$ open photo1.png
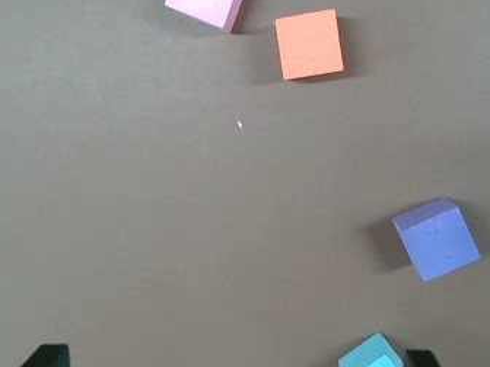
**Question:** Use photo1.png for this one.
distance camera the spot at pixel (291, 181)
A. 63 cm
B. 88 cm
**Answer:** A. 63 cm

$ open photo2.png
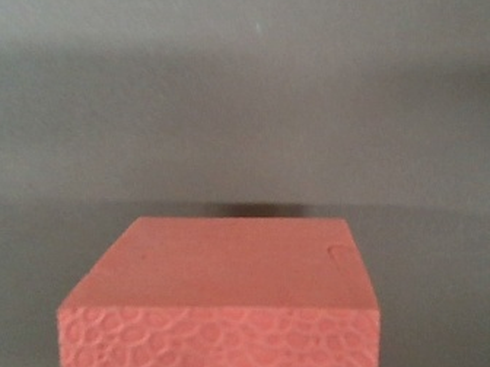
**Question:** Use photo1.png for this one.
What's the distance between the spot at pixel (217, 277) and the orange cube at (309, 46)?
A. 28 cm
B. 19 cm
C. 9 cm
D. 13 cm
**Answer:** A. 28 cm

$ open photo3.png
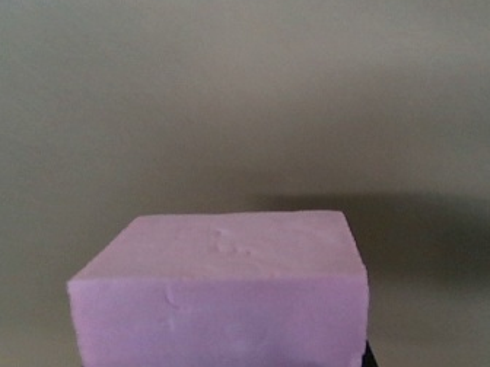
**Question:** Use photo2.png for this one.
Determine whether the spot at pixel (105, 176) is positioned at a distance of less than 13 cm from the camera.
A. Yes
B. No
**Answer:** B. No

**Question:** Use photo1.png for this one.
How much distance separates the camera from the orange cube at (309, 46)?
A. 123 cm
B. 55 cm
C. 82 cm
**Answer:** B. 55 cm

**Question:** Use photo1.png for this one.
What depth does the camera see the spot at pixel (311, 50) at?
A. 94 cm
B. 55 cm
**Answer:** B. 55 cm

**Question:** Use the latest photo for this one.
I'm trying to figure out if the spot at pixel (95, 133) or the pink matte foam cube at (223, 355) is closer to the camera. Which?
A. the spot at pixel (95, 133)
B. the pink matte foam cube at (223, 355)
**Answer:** B. the pink matte foam cube at (223, 355)

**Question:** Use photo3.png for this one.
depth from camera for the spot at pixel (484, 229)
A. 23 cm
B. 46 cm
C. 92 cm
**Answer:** A. 23 cm

